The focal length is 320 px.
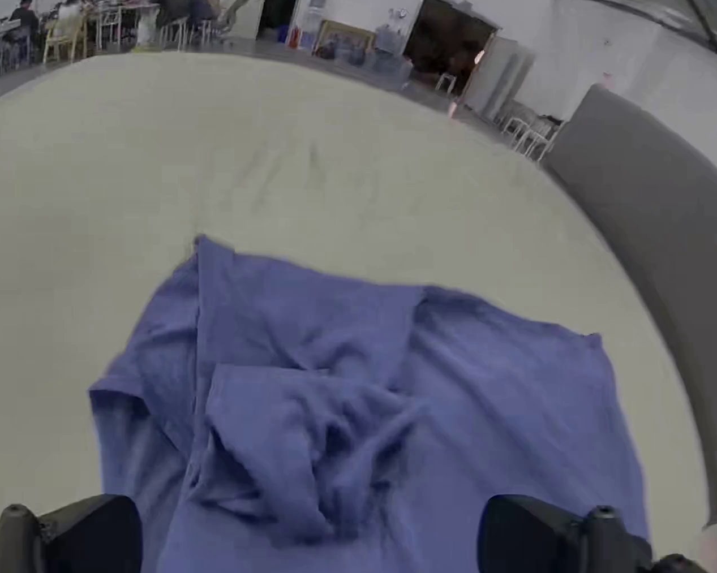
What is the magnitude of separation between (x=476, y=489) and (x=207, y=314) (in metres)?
0.25

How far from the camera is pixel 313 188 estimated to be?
406 millimetres

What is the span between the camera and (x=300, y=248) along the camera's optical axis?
0.32 m

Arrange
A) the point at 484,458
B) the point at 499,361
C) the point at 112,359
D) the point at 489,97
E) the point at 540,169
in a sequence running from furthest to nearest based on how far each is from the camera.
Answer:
the point at 489,97
the point at 540,169
the point at 499,361
the point at 484,458
the point at 112,359

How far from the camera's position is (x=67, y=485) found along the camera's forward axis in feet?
0.36

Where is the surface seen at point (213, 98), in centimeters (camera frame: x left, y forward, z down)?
(27.8, 56.3, -40.6)

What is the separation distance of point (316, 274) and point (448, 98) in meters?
7.50

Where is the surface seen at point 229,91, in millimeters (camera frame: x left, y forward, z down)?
(265, 613, -453)

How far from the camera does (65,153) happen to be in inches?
12.32

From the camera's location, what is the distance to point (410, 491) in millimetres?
190

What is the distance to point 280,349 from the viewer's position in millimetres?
227

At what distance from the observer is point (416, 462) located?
20.8 centimetres

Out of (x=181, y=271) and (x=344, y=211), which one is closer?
(x=181, y=271)

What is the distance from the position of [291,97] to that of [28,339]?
0.74m

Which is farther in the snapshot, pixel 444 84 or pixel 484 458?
pixel 444 84

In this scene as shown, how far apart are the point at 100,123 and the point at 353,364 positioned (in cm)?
57.1

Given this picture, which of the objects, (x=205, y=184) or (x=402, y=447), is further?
(x=205, y=184)

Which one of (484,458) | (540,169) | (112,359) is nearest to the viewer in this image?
(112,359)

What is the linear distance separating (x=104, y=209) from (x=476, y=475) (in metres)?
0.43

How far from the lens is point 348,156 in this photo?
1.691 feet

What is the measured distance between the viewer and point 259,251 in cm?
29.3

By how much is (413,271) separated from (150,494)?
32.1cm

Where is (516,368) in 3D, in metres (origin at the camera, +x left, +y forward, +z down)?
(-0.170, 0.312, 0.079)
